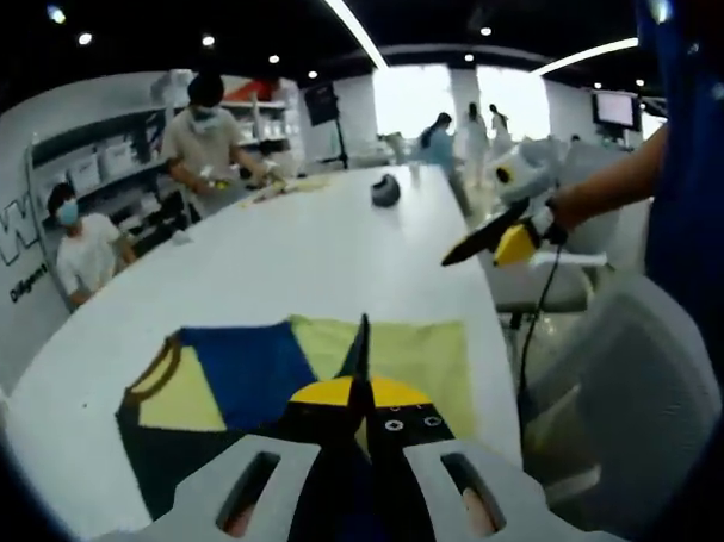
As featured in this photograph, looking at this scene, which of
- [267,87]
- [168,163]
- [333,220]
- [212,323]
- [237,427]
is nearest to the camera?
[237,427]

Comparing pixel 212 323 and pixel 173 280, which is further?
pixel 173 280

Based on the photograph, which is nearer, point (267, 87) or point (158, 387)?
point (158, 387)

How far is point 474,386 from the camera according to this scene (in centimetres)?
23.2

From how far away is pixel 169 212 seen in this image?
6.274ft

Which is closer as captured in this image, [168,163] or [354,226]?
[354,226]

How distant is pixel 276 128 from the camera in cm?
348.7

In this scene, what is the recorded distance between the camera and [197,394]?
0.796 feet

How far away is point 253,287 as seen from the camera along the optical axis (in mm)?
465

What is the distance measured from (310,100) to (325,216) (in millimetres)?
1670

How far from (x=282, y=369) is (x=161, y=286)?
0.513 meters

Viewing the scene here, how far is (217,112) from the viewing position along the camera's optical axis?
1172mm

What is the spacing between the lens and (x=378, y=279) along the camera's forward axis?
44.2 cm

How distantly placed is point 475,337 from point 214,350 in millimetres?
361

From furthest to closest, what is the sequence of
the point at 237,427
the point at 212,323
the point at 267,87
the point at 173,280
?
the point at 267,87, the point at 173,280, the point at 212,323, the point at 237,427

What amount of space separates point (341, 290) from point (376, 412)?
1.137ft

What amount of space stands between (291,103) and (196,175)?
12.966 ft

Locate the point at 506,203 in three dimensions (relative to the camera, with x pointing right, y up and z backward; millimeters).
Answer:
(192, 90, -289)

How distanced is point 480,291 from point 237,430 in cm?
38.5

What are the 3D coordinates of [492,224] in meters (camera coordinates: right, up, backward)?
(0.169, 0.060, -0.295)

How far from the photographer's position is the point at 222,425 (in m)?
0.208

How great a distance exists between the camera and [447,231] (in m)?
0.594

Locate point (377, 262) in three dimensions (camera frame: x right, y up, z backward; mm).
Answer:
(30, 16, -498)
